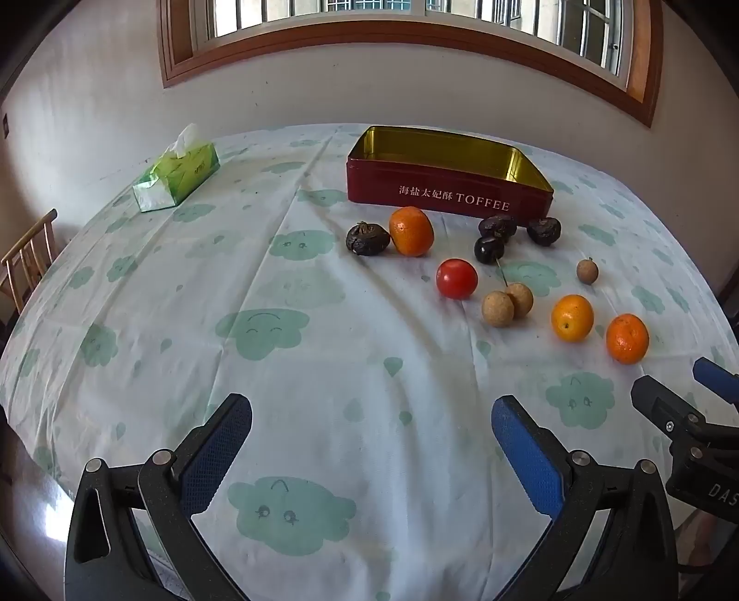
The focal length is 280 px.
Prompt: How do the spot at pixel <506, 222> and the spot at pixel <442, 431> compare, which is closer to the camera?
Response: spot at pixel <442, 431>

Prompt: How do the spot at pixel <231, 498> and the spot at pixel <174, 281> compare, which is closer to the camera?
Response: spot at pixel <231, 498>

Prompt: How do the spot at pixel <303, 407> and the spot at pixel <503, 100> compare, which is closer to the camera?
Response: spot at pixel <303, 407>

